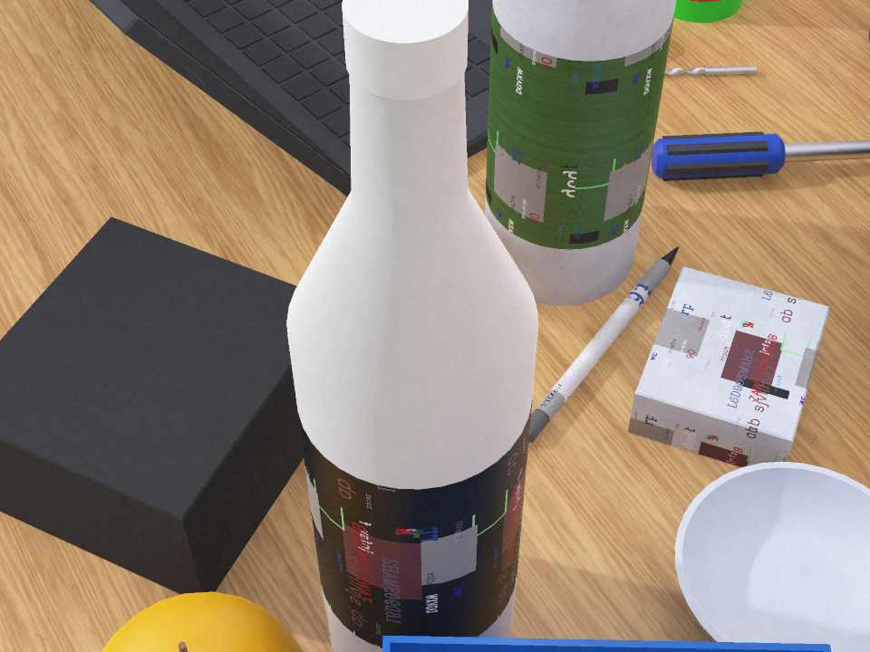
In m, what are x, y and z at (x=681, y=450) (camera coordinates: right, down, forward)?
(0.110, 0.056, 0.602)

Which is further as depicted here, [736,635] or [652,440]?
[652,440]

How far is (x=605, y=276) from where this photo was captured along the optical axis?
0.649 meters

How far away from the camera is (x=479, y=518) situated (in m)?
0.435

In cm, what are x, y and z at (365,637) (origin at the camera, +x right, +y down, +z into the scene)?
(-2.5, 11.4, 49.6)

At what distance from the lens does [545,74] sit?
1.813 ft

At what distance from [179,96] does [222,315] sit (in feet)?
0.773

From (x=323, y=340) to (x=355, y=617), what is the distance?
14.5 cm

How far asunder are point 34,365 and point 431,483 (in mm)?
215

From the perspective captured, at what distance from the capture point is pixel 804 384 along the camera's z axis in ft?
1.927

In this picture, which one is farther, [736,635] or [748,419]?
[748,419]

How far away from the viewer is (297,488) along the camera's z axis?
589 mm

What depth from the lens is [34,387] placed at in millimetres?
541

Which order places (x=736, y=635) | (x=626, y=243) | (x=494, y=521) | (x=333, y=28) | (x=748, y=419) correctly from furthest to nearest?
(x=333, y=28)
(x=626, y=243)
(x=748, y=419)
(x=736, y=635)
(x=494, y=521)

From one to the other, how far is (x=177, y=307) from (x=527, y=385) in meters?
0.211

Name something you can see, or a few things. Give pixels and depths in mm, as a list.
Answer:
- pen (599, 345): 630 mm

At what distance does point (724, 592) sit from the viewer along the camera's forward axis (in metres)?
0.551

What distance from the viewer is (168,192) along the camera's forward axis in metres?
0.708
